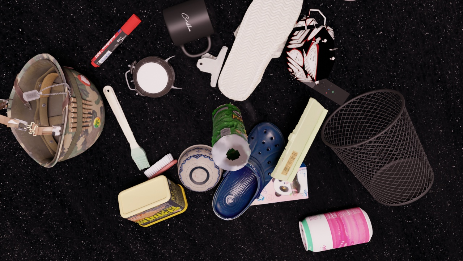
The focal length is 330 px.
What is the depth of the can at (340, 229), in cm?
84.8
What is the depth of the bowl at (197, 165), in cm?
80.4
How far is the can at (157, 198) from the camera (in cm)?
78.9
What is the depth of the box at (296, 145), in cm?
74.1
